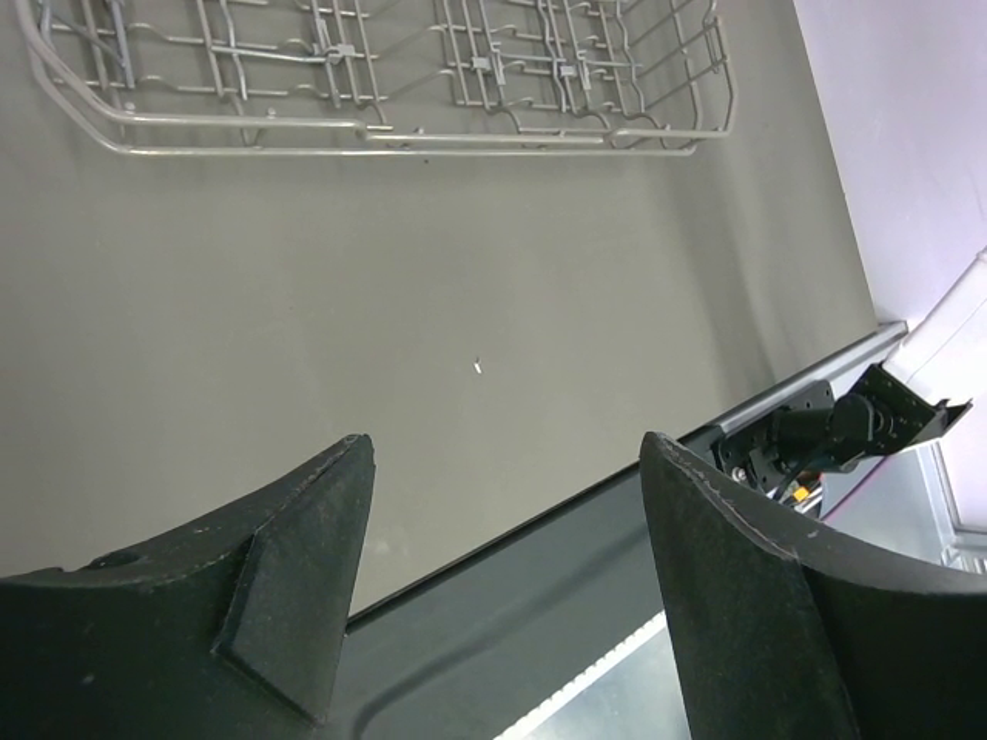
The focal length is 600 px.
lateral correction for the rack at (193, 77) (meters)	left: 0.18
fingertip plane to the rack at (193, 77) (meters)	0.27
